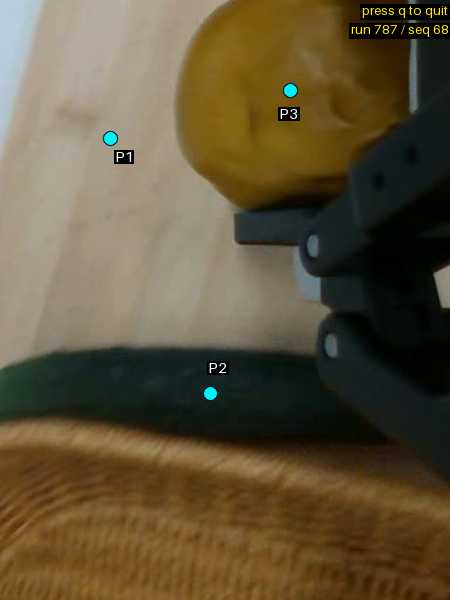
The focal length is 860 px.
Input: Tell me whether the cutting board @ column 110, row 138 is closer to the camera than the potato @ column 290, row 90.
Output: No
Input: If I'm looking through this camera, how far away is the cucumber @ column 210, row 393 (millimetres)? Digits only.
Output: 336
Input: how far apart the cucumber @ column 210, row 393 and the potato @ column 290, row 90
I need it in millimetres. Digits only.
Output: 198
